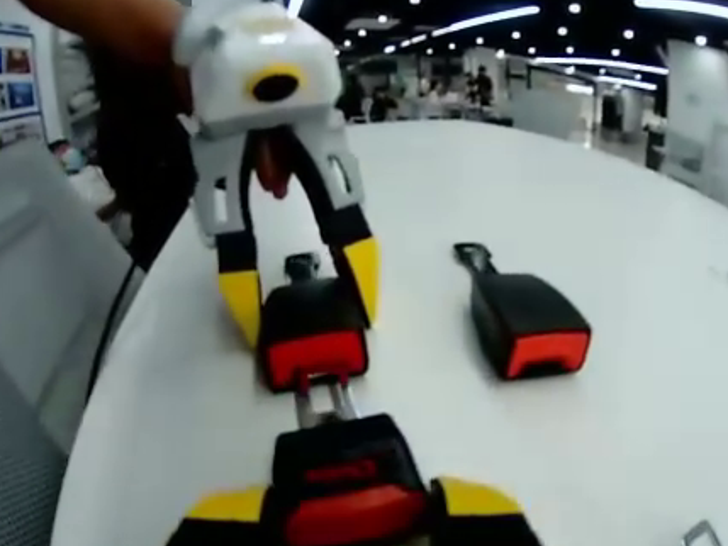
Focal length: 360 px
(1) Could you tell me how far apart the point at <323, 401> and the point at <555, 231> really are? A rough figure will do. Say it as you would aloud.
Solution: Thirty centimetres.
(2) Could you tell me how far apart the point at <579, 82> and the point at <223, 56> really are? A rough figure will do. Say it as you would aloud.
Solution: Six hundred twelve centimetres.
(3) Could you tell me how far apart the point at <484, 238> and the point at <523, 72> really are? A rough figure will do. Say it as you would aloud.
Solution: Five hundred ninety-six centimetres.
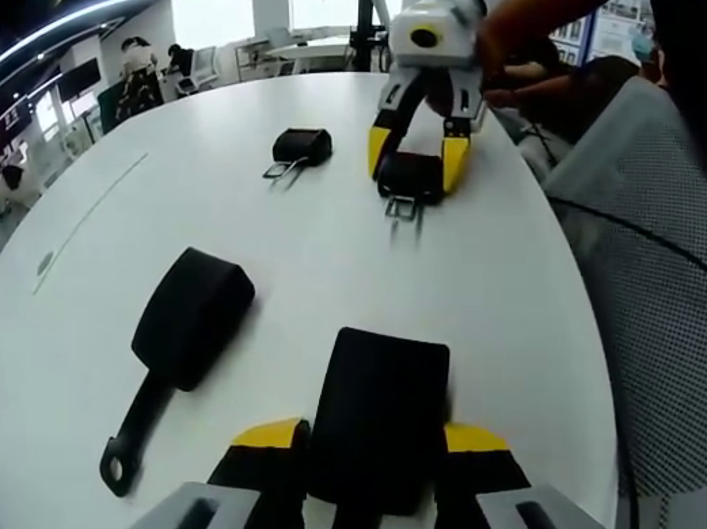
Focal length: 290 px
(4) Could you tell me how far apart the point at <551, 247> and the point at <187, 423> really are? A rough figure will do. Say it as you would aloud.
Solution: Twenty-seven centimetres.
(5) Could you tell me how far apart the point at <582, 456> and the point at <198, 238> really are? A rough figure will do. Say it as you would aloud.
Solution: Thirty centimetres.
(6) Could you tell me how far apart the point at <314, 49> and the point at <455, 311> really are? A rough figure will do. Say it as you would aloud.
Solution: One hundred ninety-nine centimetres.
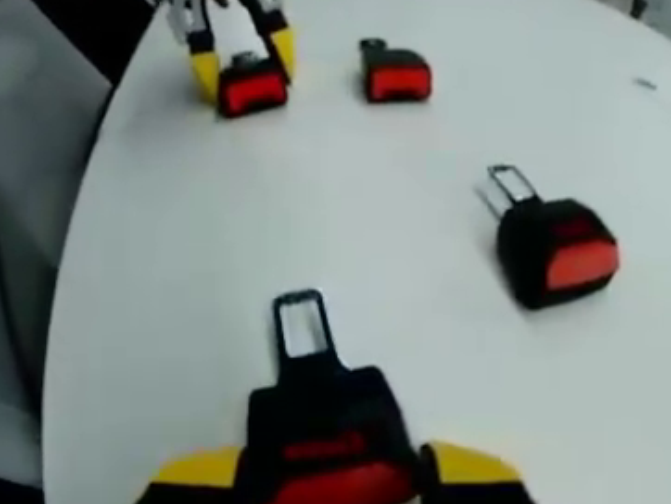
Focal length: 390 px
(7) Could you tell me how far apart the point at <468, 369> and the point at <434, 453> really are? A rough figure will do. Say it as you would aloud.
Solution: Five centimetres.
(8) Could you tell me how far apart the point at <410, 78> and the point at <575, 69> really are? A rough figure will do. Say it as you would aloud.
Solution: Twenty-six centimetres.
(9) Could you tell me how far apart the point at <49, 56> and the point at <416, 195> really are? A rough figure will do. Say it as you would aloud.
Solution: Forty centimetres.
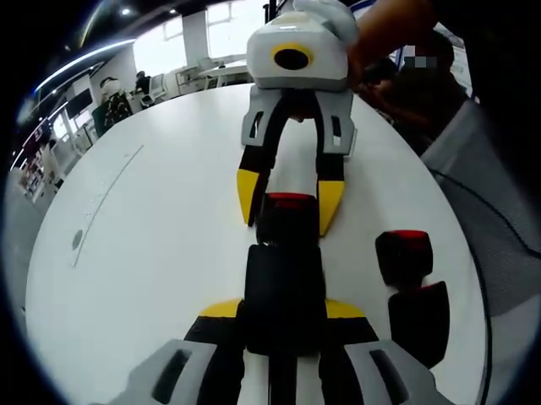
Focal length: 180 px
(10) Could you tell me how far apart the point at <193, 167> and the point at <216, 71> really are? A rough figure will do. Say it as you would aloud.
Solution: One hundred eighty-five centimetres.
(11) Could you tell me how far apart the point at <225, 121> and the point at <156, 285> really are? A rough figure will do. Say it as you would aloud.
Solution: Thirty-one centimetres.
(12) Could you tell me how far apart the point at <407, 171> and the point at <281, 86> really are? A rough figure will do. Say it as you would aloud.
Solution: Twenty-two centimetres.
